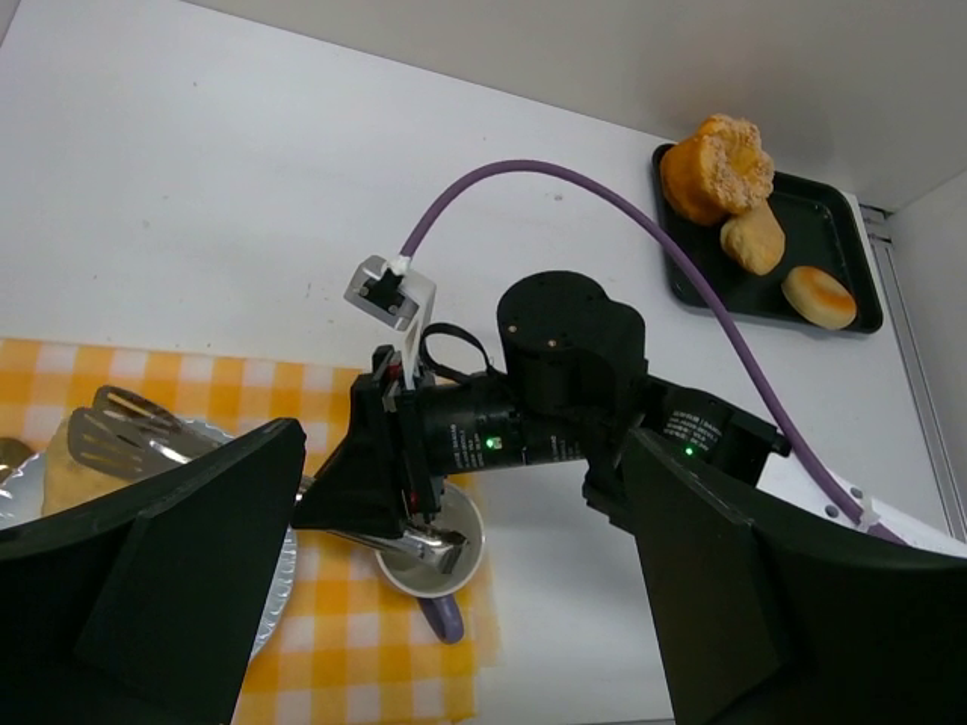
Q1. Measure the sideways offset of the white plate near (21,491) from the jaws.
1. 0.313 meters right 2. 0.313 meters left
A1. 2

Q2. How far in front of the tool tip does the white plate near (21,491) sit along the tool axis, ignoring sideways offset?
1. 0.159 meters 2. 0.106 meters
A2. 2

